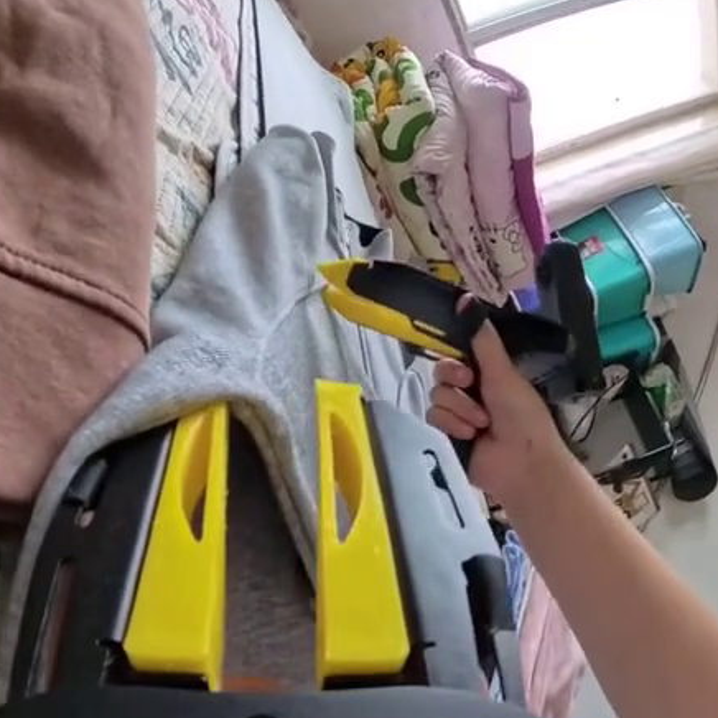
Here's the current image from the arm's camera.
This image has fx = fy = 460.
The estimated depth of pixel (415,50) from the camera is 1781 millimeters.
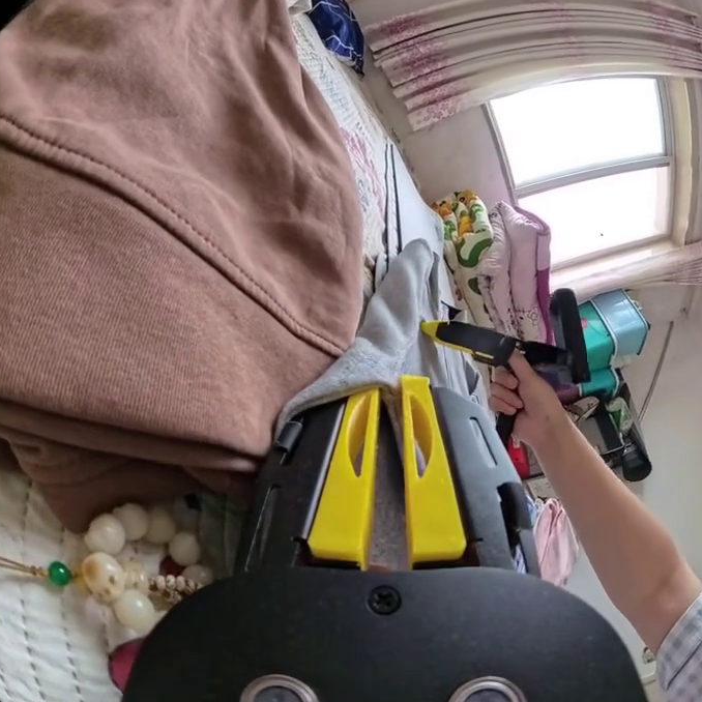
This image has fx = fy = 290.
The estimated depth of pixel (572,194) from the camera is 1814 millimeters.
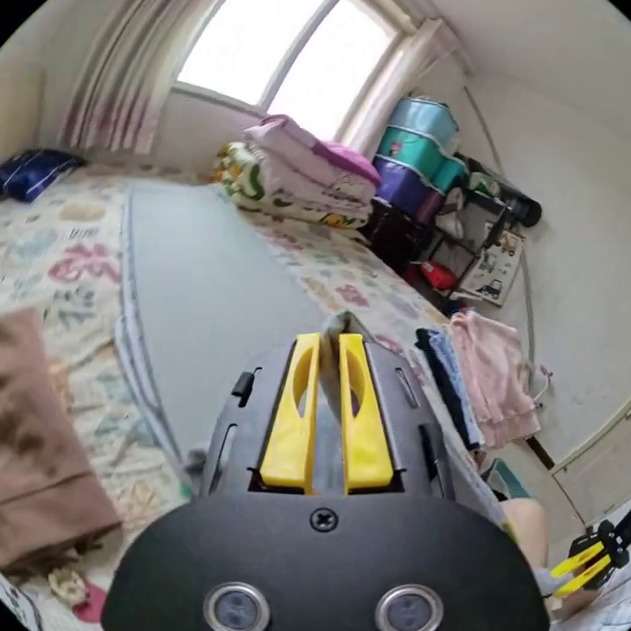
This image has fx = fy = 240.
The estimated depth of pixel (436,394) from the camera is 694 millimeters.
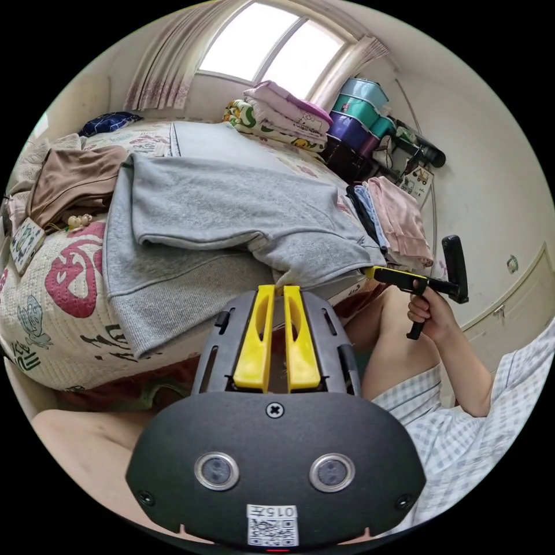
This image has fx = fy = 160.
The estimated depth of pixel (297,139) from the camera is 1252 millimeters.
